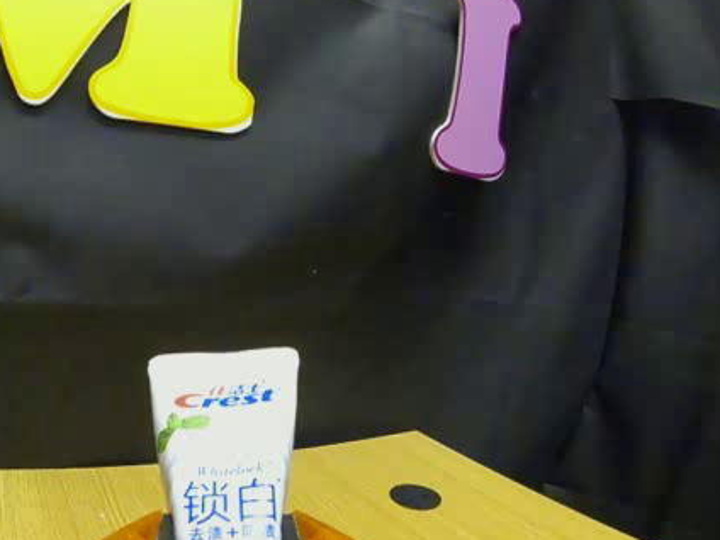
- dist the spot at pixel column 432, row 53 to the spot at pixel column 467, row 462 (inches): 21.5
- the spot at pixel column 595, row 77 observed depth (inches): 34.5
- distance from camera to the spot at pixel column 292, row 162 (inches): 19.5
- depth at the spot at pixel column 97, row 418 (inches): 16.1
- the spot at pixel column 432, row 53 distance from lens (inches): 23.5
- estimated depth of the spot at pixel column 403, row 197 (inches): 23.0
- nearer to lens (the spot at pixel column 663, row 311 / the spot at pixel column 467, row 462): spot at pixel column 467, row 462
